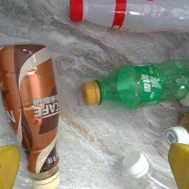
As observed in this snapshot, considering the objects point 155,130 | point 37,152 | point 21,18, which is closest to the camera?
point 37,152

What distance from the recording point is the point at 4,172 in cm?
7.8

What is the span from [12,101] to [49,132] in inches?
1.94

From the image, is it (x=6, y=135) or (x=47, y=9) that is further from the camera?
(x=47, y=9)

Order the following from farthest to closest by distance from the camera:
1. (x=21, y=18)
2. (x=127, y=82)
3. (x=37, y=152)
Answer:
(x=21, y=18)
(x=127, y=82)
(x=37, y=152)

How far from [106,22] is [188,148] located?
19.6 cm

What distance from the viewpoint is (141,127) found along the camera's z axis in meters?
0.248

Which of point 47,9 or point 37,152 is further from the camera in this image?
point 47,9

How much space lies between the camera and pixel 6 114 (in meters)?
0.155

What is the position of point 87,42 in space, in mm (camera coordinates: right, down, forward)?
(-10, -78, 234)

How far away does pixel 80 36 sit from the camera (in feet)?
0.758

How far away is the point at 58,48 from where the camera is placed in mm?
219

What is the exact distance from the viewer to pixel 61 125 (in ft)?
0.695

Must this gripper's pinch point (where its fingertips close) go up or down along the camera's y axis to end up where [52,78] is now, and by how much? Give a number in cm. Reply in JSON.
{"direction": "up", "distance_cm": 5.3}

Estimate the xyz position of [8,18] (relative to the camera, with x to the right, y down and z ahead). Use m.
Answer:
(-0.116, -0.102, 0.203)

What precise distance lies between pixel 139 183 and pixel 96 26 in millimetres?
254

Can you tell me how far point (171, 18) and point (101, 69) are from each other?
0.414 feet

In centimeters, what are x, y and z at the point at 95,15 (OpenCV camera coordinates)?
(0.1, -10.9, 21.2)

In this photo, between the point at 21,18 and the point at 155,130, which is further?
the point at 155,130

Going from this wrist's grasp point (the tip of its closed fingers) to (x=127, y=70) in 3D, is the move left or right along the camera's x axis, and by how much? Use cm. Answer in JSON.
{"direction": "right", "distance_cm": 4.1}

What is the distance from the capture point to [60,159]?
0.208 meters

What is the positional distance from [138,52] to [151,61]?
28 mm

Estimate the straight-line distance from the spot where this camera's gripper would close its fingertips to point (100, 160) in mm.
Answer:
145

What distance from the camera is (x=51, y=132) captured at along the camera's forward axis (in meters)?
0.167

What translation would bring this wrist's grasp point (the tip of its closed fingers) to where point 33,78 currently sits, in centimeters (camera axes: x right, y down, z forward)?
(-6.0, -5.1, 5.7)

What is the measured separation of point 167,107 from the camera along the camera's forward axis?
10.49 inches

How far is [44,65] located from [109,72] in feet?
0.361
